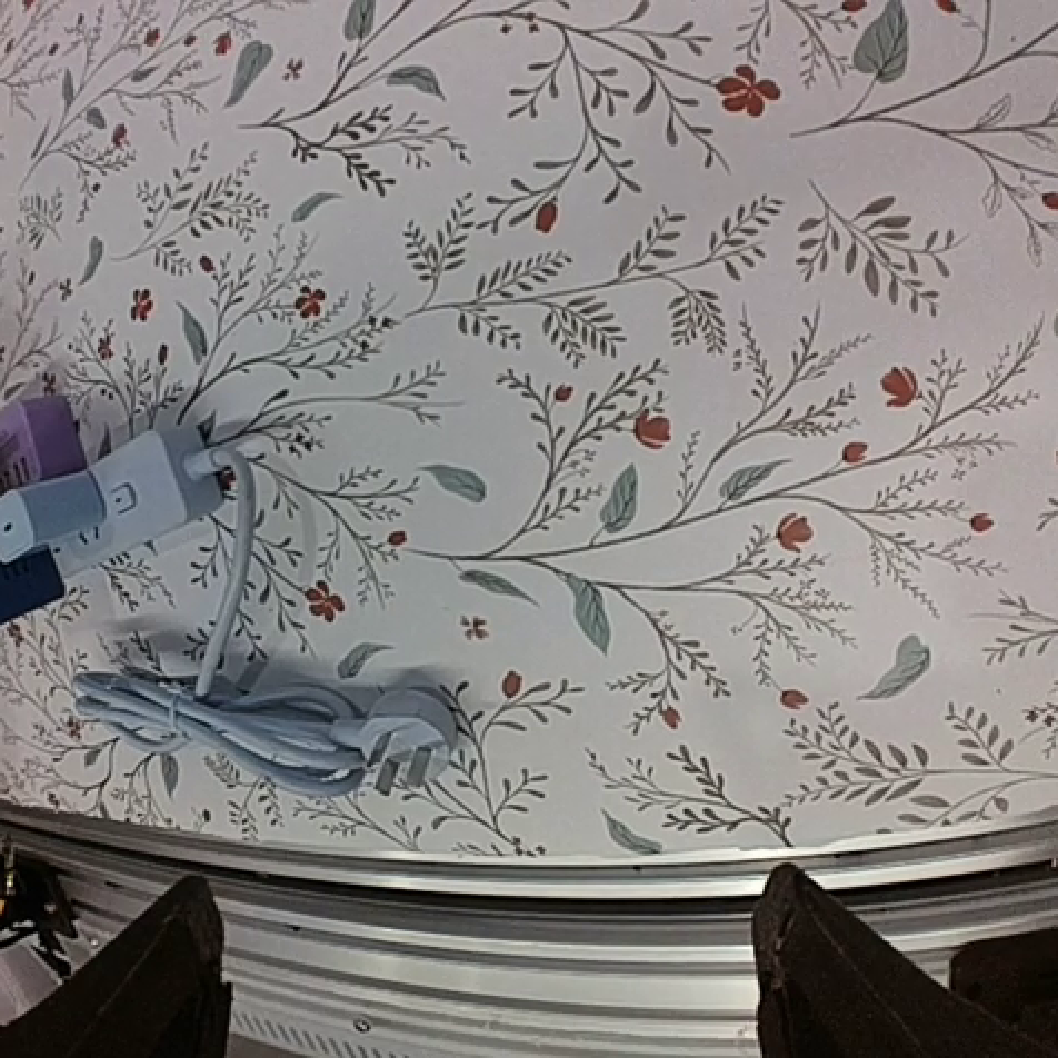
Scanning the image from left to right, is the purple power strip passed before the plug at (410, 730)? yes
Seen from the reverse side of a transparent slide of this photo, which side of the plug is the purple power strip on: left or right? right
